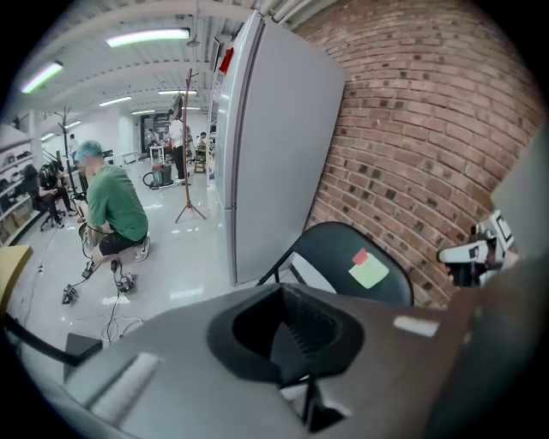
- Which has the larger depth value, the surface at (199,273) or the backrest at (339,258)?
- The surface at (199,273).
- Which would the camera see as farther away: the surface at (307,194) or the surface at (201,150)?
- The surface at (201,150).
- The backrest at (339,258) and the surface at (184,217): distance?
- 180.6 centimeters.
